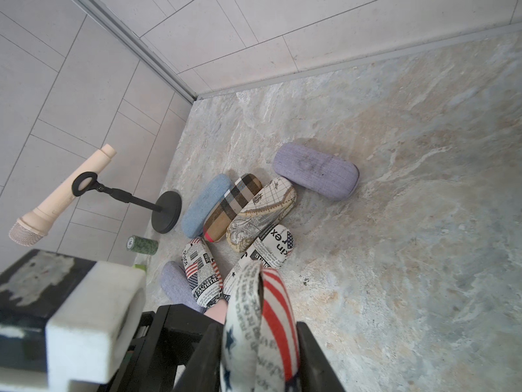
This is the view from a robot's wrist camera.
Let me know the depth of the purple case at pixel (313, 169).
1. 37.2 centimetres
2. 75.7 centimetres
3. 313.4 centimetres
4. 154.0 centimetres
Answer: 1.
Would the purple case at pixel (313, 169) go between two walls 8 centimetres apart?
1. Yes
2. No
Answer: 1.
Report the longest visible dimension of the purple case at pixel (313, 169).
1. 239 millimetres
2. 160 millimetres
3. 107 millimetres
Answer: 2.
